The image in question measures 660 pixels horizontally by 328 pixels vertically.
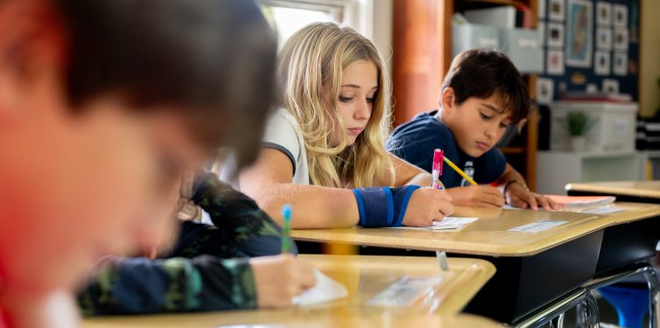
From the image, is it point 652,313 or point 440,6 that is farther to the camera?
point 440,6

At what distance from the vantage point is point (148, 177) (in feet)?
0.68

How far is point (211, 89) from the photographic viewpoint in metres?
0.21

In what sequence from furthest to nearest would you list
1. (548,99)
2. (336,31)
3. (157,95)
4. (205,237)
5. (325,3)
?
(548,99) → (325,3) → (336,31) → (205,237) → (157,95)

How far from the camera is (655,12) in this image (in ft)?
20.8

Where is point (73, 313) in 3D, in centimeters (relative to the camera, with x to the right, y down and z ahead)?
(-11, 6, 33)

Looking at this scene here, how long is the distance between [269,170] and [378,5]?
9.31 feet

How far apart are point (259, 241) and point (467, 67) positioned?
1.65 m

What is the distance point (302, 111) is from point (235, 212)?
29.1 inches

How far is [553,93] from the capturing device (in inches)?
219

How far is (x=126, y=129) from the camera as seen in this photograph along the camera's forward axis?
21 centimetres

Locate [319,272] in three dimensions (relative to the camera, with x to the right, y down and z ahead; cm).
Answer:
(-1, 15, 106)

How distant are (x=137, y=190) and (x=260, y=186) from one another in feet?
4.57

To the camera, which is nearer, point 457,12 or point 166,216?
point 166,216

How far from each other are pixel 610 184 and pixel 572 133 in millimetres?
2324

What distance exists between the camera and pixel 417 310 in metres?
0.90

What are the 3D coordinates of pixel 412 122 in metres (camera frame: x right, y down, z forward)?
(0.28, -0.14, 2.69)

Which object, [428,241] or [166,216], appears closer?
[166,216]

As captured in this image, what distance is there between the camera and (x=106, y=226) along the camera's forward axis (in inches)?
8.0

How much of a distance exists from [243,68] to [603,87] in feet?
20.2

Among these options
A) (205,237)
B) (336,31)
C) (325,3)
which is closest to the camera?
(205,237)

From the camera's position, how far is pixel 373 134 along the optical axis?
2.07 m

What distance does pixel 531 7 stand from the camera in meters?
4.72
